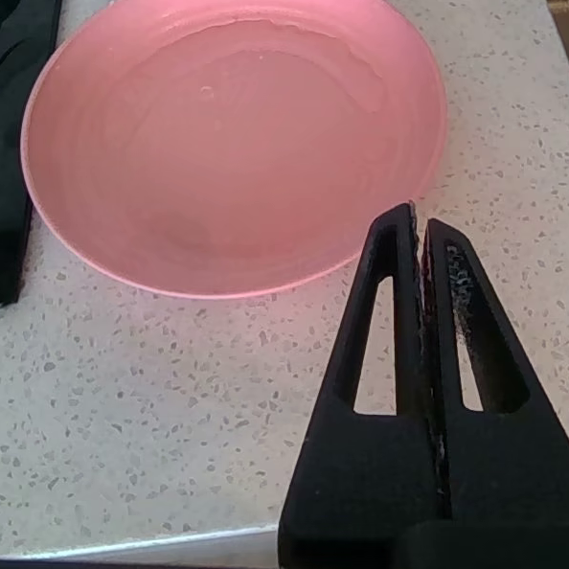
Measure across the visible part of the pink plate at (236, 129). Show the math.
Actual size ≈ 20.2 cm
Opposite edges: (23, 165), (443, 95)
Size in pixels = sqrt((443 - 23)^2 + (165 - 95)^2) = 426 px
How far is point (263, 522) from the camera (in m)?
0.245
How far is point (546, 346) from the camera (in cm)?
27.5
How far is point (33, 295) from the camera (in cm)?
29.1
